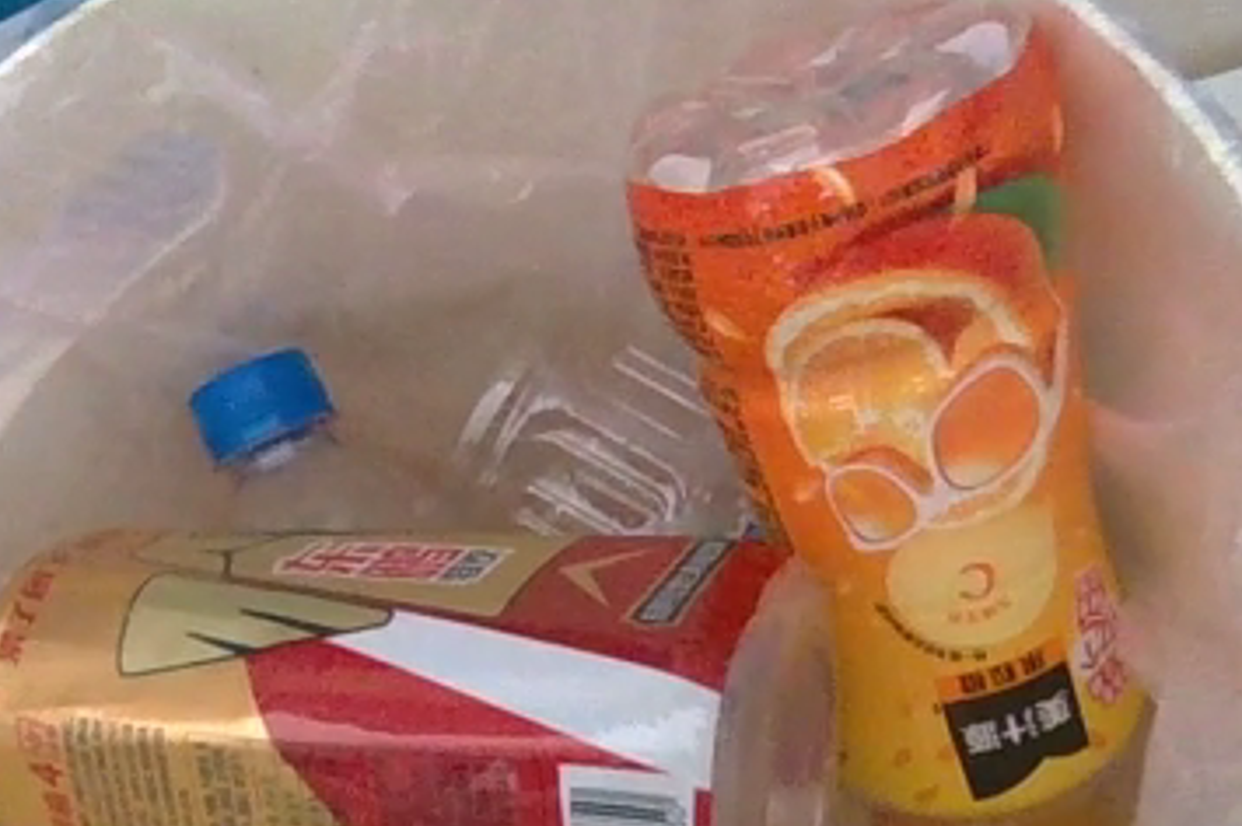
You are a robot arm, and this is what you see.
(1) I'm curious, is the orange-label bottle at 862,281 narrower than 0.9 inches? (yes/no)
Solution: No.
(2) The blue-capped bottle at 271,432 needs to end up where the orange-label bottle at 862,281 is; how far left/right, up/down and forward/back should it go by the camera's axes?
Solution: 4.1 inches to the right / 0.2 inches up / 4.9 inches back.
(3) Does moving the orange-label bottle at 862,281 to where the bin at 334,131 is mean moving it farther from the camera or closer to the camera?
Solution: Farther.
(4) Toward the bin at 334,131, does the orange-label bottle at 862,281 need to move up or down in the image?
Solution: Up.
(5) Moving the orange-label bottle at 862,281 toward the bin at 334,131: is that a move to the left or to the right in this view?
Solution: Left.
